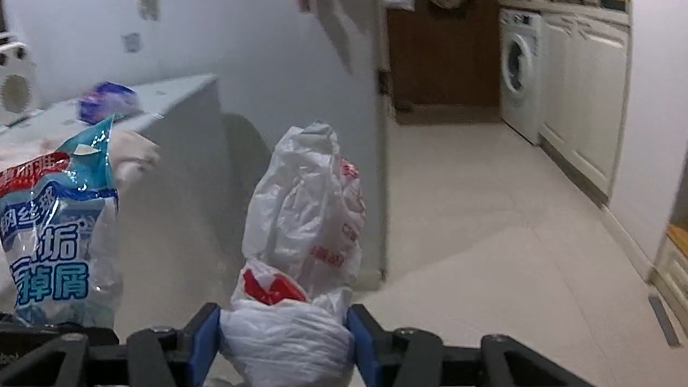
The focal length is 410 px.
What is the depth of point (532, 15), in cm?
191.3
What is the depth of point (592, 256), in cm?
127.4
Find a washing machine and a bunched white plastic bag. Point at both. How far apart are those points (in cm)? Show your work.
Washing machine: at (522, 71), depth: about 217.8 cm
Bunched white plastic bag: at (302, 214), depth: about 14.3 cm
Offset in the image plane: about 172.3 cm
Depth offset = 217.8 - 14.3 = 203.5 cm
Total distance = sqrt(offset in the image plane^2 + depth offset^2) = sqrt(172.3^2 + 203.5^2) = 266.6 cm
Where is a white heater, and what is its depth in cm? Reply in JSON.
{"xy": [3, 86], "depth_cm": 87.7}
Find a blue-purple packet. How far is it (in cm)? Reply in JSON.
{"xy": [109, 101], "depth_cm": 69.3}
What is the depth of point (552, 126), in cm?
194.2
